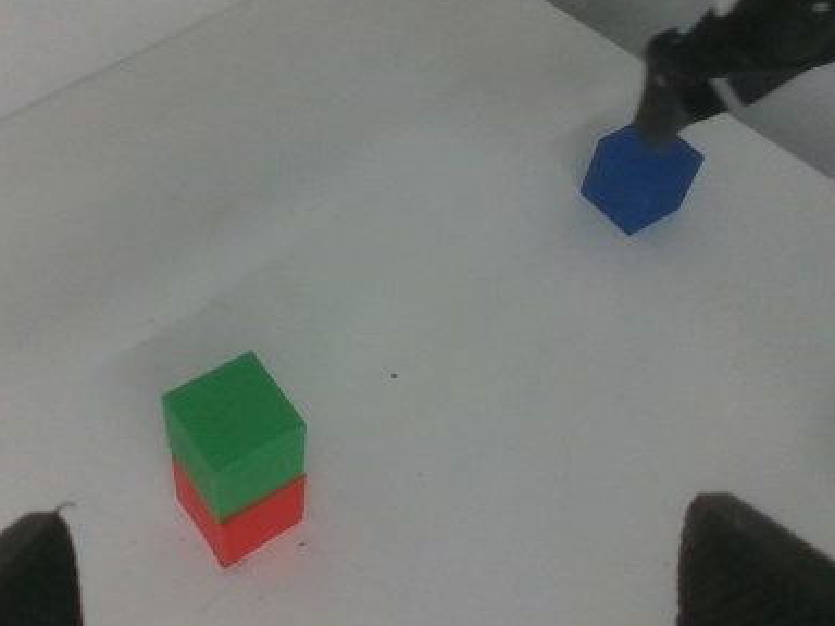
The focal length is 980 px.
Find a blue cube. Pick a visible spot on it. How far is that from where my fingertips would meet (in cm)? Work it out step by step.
Where the fingertips would meet: at (387, 565), depth ≈ 11.9 cm
Blue cube: at (638, 181), depth ≈ 65.0 cm
Ahead = object depth - fingertip depth = 65.0 - 11.9 = 53.1 cm
Right of the fingertips ≈ 18.2 cm
Down from the fingertips ≈ -12.6 cm
Straight-line distance = √(ahead² + right² + down²) = √(53.1² + 18.2² + (-12.6)²) = 57.5 cm
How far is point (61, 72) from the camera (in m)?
0.73
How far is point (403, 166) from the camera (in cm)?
69.3
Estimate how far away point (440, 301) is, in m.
0.63
